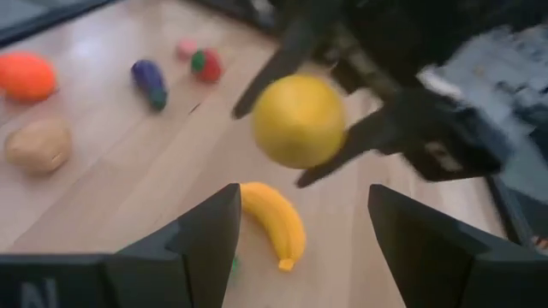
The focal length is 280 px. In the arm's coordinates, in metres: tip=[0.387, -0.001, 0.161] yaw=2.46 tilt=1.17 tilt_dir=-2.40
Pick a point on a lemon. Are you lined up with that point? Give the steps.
Lemon: pixel (298, 120)
Spot straight below the gripper: below the picture
Gap right in the picture ≈ -0.007 m
Gap up in the picture ≈ 0.026 m
Picture right, in the arm's axes = (cos(yaw), sin(yaw)) = (cos(2.46), sin(2.46)) = (-0.777, 0.630)
Picture up, in the arm's axes = (-sin(yaw), cos(yaw)) = (-0.630, -0.777)
Move = gap right × picture right + gap up × picture up = -0.007 × (-0.777, 0.630) + 0.026 × (-0.630, -0.777) = (-0.011, -0.025) m
Target = tip + move = (0.387, -0.001) + (-0.011, -0.025) = (0.376, -0.026) m
Length of the move = √((-0.011)² + (-0.025)²) = 0.027 m
Lined up (within 0.02 m)? 0.027 ≥ 0.02, so no
